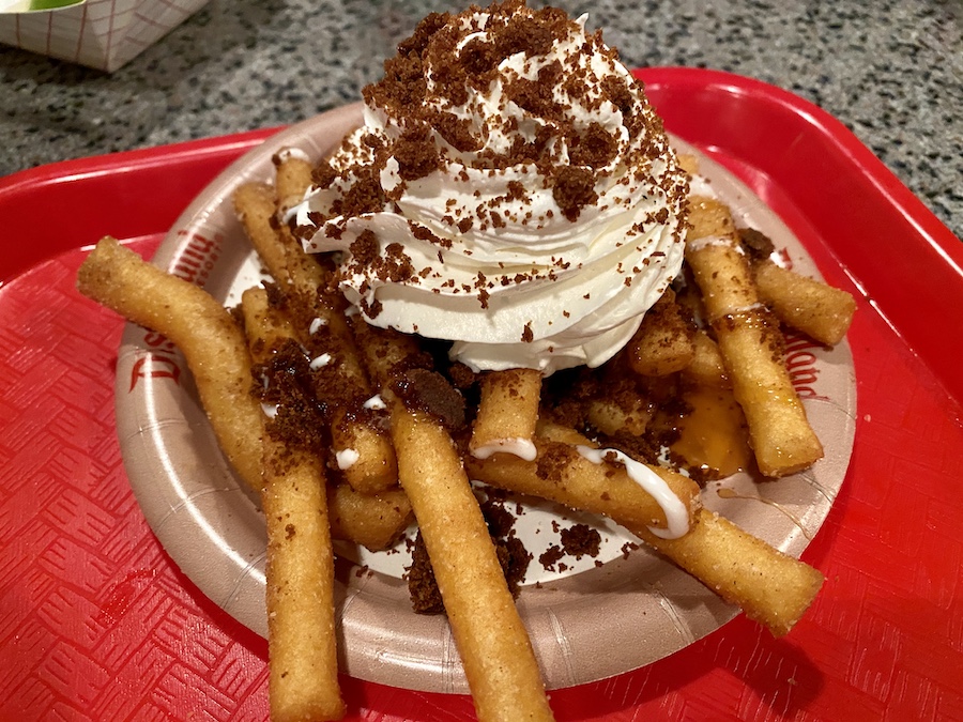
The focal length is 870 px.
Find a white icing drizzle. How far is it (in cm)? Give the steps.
Pixel: (650, 488)
Endpoints: (579, 445), (688, 528)
Size in the image = √((688 − 579)² + (528 − 445)²) = 137 px
Real size ≈ 3.7 cm
Depth = focal length × real size / size in the image = 870 × 3.7 / 137 = 23.5 cm
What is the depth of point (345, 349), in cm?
27.3
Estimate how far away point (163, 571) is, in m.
0.293
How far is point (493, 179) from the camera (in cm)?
24.3
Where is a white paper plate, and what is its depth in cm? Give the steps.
Pixel: (379, 603)
Endpoints: (117, 411), (801, 550)
Size in the image = √((801 − 117)² + (550 − 411)²) = 698 px
Real size ≈ 21.9 cm
Depth = focal length × real size / size in the image = 870 × 21.9 / 698 = 27.3 cm
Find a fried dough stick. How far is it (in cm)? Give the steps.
Pixel: (693, 553)
Endpoints: (472, 460), (809, 601)
Size in the image = √((809 − 472)² + (601 − 460)²) = 365 px
Real size ≈ 10.1 cm
Depth = focal length × real size / size in the image = 870 × 10.1 / 365 = 24.1 cm
